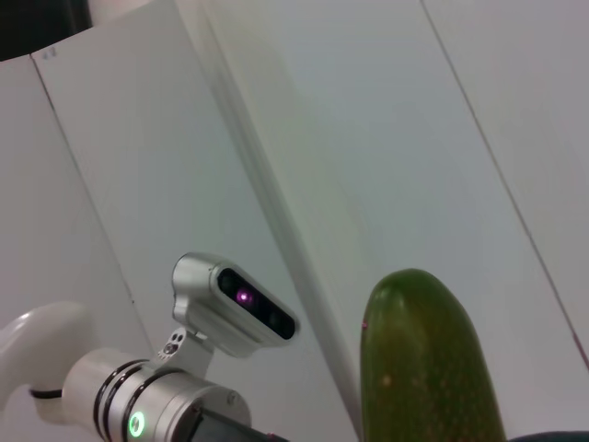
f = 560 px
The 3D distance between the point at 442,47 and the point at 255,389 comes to 974 mm.
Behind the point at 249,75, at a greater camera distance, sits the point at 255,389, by 207 mm.
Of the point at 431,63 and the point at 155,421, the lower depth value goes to the point at 155,421.
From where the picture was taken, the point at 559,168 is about 482 mm away.
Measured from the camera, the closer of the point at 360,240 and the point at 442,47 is the point at 442,47.
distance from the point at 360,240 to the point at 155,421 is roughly 630 mm
